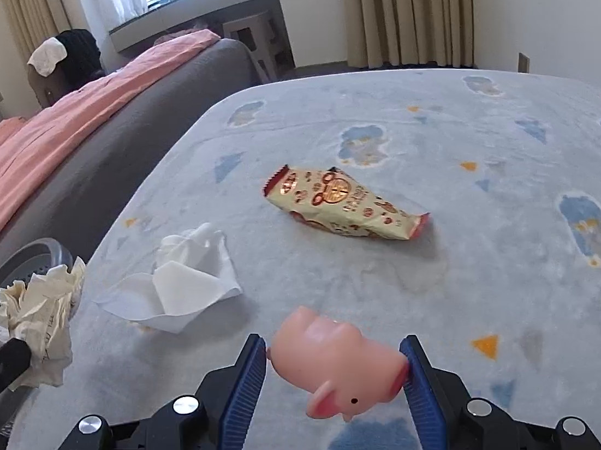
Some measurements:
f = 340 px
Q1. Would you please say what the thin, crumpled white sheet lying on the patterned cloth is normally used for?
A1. It looks like a tissue, which is normally used for wiping or cleaning things.

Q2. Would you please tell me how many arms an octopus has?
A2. An octopus has eight arms.

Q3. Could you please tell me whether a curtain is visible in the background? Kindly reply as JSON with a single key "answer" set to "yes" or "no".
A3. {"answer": "yes"}

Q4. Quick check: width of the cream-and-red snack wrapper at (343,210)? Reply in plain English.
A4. Best guess: 4.1 centimeters.

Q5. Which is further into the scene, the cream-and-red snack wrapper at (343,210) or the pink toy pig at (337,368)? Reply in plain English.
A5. The cream-and-red snack wrapper is further.

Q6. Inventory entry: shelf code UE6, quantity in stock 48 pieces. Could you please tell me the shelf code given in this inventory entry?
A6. Shelf code UE6

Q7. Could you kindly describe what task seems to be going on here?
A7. Grippers seem to be picking up items from the patterned surface, with one holding a pink toy pig and another holding crumpled paper.

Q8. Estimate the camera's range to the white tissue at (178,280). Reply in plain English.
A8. Maybe 19.9 centimeters.

